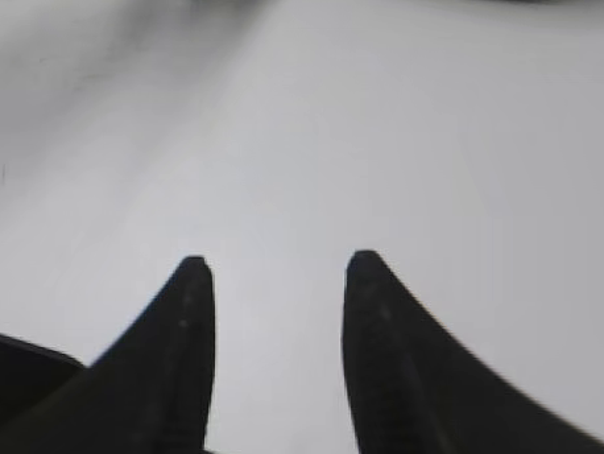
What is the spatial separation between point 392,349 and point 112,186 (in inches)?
13.31

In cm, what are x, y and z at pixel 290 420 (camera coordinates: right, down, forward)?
(-0.6, 9.3, 32.5)

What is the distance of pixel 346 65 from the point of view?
0.449 metres

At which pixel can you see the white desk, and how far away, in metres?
(391, 143), 0.412 metres

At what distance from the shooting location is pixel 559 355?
0.339 meters

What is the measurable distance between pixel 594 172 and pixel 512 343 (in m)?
0.128

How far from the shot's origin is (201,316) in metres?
0.103

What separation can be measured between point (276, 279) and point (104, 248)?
10.2cm

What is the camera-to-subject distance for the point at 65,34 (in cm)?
46.9

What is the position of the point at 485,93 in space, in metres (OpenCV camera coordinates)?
(0.123, -0.090, 0.433)

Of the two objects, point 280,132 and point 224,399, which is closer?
point 224,399

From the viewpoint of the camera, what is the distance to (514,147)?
1.340 ft

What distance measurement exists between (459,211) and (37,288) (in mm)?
245

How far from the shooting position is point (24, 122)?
42.6 cm

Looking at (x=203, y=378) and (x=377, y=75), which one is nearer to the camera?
(x=203, y=378)

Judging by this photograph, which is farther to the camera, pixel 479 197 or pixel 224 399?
pixel 479 197

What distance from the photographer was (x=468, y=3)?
18.91 inches

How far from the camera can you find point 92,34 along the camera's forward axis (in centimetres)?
46.9
